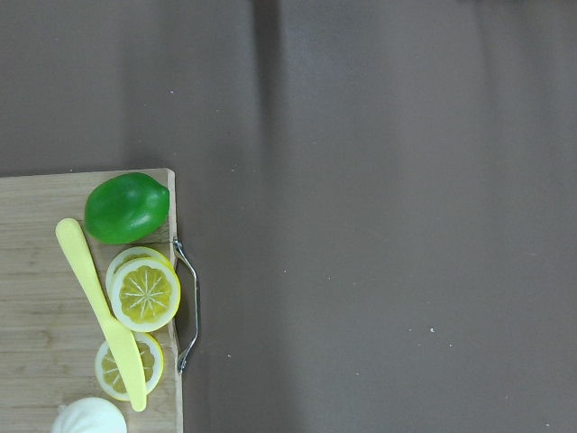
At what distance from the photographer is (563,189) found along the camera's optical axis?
14.13 inches

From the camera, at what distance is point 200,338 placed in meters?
0.37

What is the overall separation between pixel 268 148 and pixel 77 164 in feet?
0.58

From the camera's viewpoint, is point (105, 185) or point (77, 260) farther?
point (77, 260)

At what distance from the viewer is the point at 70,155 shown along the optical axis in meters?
0.38

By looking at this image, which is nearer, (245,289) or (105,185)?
(105,185)

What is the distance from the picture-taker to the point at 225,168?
376 millimetres

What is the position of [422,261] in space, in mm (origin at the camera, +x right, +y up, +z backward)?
(115, -40, -362)

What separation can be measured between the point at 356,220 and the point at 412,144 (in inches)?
3.27

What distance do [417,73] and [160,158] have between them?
244mm

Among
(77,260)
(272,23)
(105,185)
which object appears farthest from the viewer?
(272,23)

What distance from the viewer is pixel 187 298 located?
1.210ft

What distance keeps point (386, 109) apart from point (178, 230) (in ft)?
0.70

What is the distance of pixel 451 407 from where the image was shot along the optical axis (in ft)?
1.16

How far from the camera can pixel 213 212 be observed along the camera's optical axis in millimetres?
374

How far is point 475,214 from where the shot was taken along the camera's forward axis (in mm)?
362

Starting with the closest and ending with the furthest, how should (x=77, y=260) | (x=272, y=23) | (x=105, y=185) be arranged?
(x=105, y=185), (x=77, y=260), (x=272, y=23)

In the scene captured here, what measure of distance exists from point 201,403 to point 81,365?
10.8cm

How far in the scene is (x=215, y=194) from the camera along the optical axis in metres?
0.38

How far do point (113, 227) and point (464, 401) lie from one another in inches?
12.69

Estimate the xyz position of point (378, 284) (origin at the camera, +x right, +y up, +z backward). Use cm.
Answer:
(7.7, -6.0, -36.3)

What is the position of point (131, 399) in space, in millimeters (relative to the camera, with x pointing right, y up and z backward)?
(-131, -153, -345)

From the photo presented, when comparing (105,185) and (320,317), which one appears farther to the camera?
(320,317)
